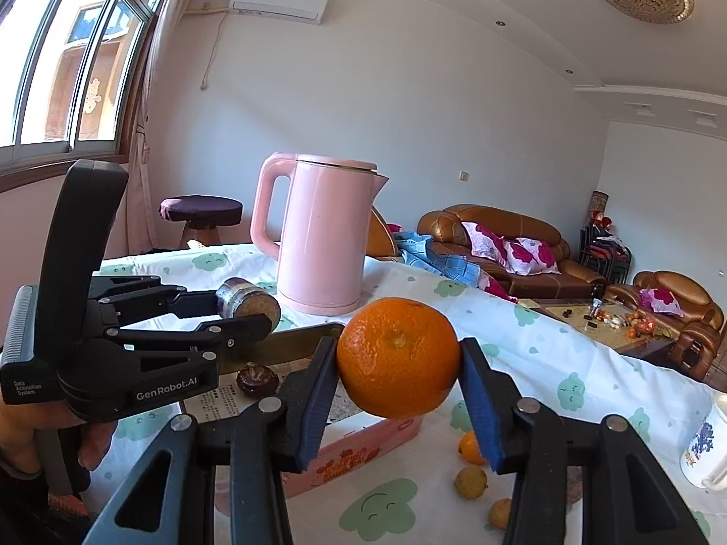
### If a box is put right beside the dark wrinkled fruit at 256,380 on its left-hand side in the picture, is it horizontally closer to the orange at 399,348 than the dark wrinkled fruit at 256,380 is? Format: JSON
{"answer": "no"}

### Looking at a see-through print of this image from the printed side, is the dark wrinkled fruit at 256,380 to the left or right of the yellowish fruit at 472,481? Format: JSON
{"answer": "left"}

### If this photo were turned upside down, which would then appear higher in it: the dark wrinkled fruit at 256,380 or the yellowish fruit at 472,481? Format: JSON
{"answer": "the yellowish fruit"}

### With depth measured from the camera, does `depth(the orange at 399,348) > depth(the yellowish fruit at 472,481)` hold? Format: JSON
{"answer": "no"}

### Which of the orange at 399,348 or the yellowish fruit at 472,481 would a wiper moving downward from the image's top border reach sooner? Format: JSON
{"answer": "the orange"}

